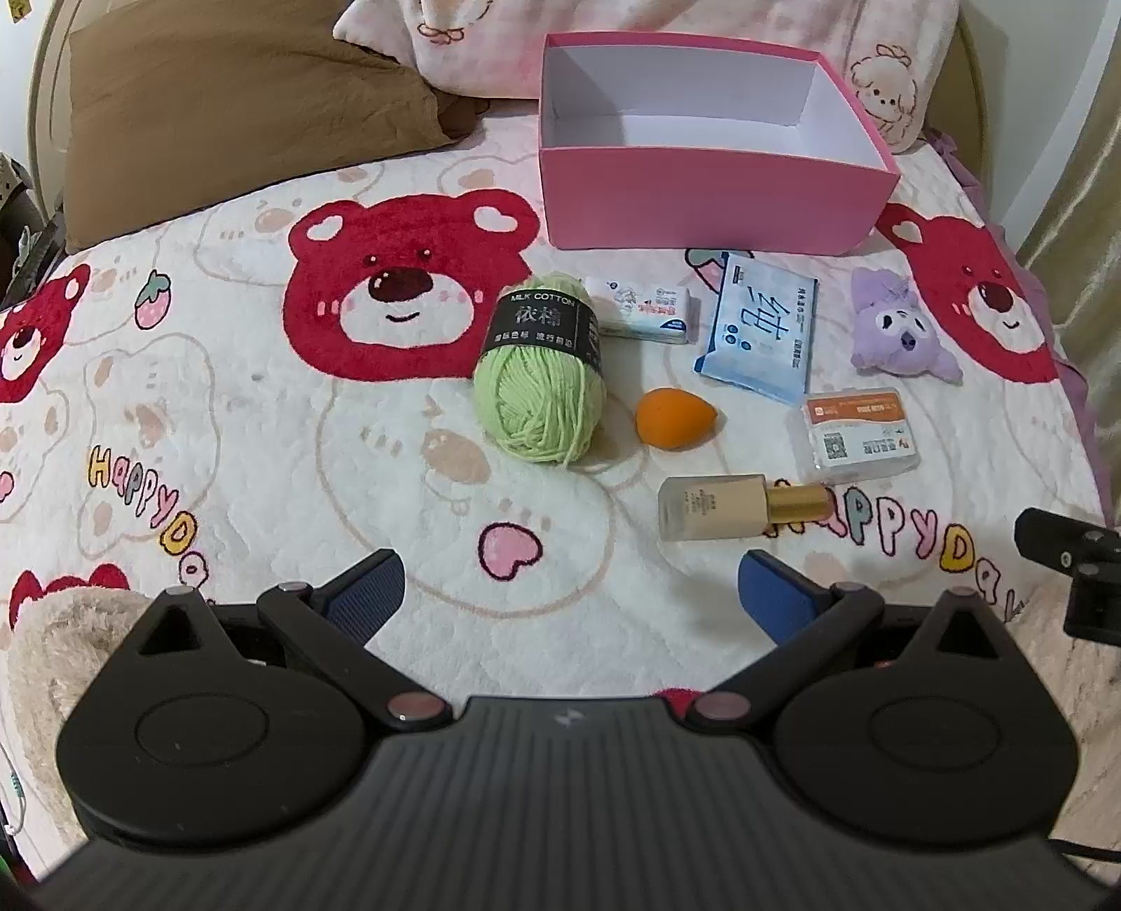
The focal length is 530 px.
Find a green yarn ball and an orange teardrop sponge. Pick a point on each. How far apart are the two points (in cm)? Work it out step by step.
Green yarn ball: at (537, 382), depth ≈ 29.4 cm
Orange teardrop sponge: at (675, 418), depth ≈ 32.4 cm
Gap across the image ≈ 8.7 cm
Depth gap = 32.4 - 29.4 = 3.0 cm
Straight-line distance = sqrt(gap across the image^2 + depth gap^2) = sqrt(8.7^2 + 3.0^2) = 9.2 cm
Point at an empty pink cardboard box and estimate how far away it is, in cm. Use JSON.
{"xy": [708, 197], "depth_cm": 35.1}
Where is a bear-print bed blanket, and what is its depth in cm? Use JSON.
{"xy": [211, 435], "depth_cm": 35.4}
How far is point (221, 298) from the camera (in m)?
0.413
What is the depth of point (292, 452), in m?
0.347
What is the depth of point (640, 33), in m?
0.385
